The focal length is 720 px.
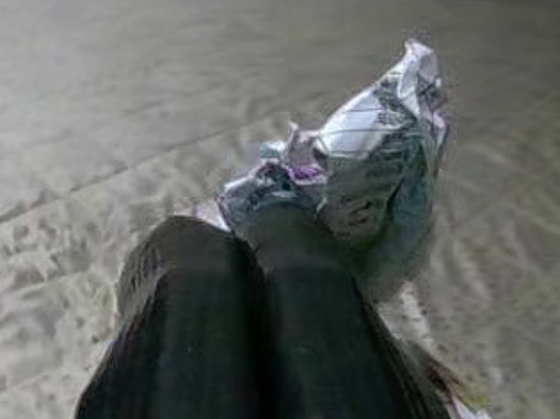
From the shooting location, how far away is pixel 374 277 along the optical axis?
11.2 cm

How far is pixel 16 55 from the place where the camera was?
965 mm

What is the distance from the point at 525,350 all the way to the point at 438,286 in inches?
3.69

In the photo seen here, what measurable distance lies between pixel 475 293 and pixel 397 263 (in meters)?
0.636

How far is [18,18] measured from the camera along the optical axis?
1072 millimetres

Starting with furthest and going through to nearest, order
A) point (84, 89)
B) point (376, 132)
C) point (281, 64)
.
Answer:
point (281, 64)
point (84, 89)
point (376, 132)

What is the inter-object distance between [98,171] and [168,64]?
29.1cm

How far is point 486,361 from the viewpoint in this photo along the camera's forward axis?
2.132 ft

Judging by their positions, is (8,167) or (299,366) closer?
(299,366)

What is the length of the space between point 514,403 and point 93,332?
0.345 metres

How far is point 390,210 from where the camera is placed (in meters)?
0.107

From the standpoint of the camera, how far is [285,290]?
2.89 inches

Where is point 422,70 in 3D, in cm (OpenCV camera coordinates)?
(1.9, -1.9, 10.4)

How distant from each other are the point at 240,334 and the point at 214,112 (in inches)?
34.11

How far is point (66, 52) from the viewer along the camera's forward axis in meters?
0.999

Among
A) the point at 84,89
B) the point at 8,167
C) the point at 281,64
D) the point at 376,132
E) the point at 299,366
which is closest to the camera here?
the point at 299,366

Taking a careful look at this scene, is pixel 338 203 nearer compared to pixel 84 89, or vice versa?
pixel 338 203

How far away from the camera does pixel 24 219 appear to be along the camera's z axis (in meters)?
0.689

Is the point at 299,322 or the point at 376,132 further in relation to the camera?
the point at 376,132

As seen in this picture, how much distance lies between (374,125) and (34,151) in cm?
74.6

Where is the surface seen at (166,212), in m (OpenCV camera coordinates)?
(-0.118, 0.004, 0.738)

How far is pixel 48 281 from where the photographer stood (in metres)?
0.627

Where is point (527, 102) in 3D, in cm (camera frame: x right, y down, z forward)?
(34.9, -15.4, 109.3)
